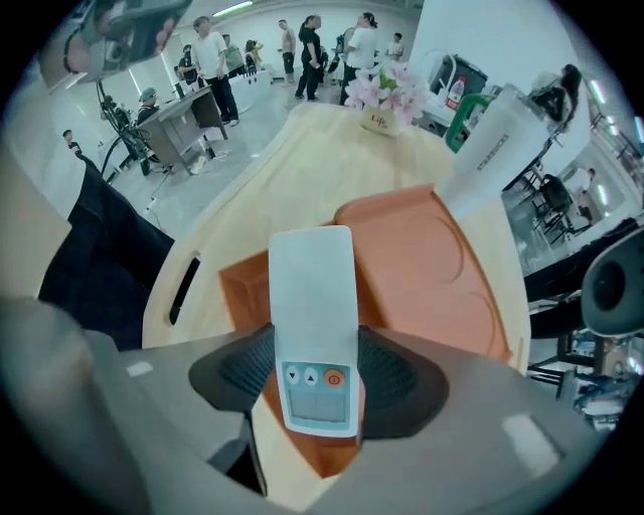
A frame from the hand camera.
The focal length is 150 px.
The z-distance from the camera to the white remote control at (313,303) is 9.9 centimeters.
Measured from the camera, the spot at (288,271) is 10.3 centimeters away.
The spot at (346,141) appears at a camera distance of 32.2 centimeters.
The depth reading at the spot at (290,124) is 35.3 centimeters.
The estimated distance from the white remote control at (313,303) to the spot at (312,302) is 0.1 centimeters.
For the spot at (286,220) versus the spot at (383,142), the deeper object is the spot at (383,142).
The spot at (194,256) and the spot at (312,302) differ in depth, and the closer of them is the spot at (312,302).
